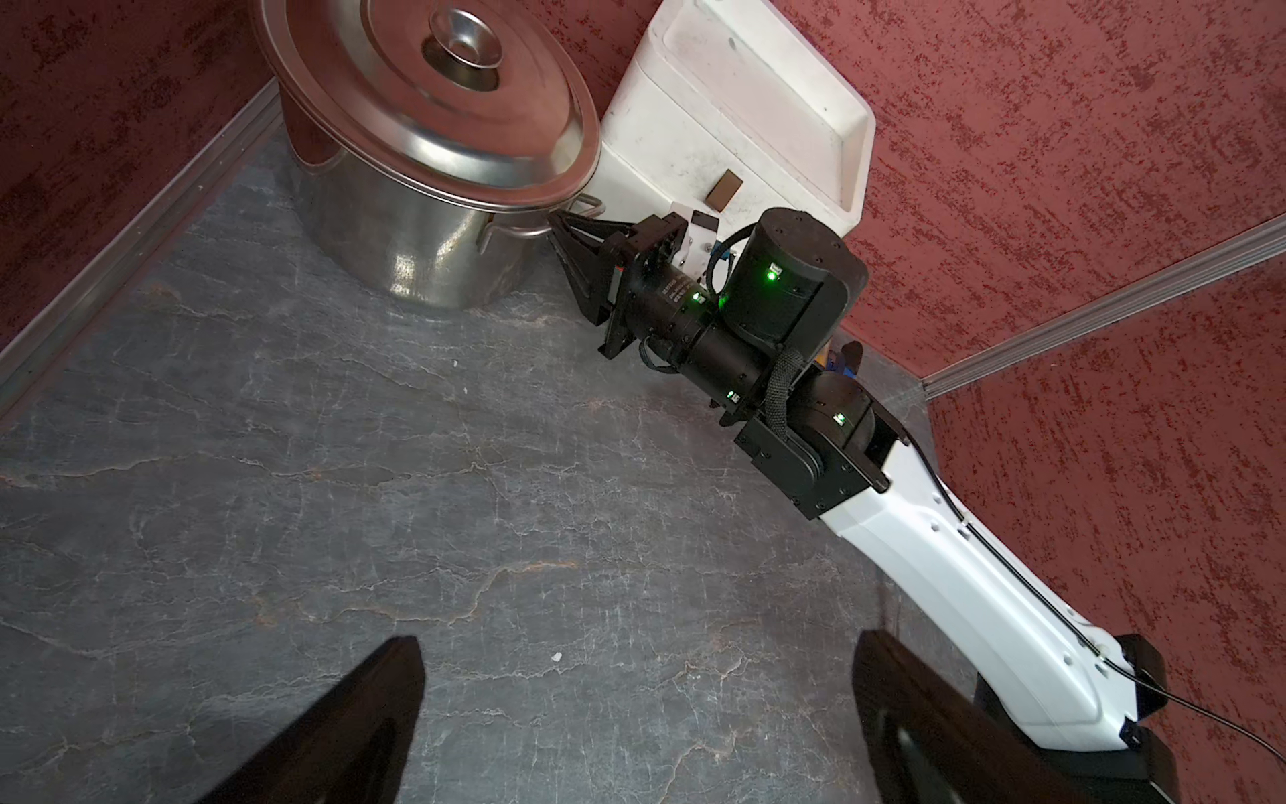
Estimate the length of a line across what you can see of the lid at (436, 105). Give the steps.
Real size ≈ 24.0 cm
Edges: (299, 105), (593, 105)
Size in the image = 593 − 299 = 294 px
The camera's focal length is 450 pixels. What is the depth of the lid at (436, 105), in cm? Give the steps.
Depth = focal length × real size / size in the image = 450 × 24.0 / 294 = 36.7 cm
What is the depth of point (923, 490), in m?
0.266
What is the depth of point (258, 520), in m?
0.338
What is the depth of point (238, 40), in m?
0.441
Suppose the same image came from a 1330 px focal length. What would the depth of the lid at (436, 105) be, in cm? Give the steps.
Depth = focal length × real size / size in the image = 1330 × 24.0 / 294 = 108.6 cm
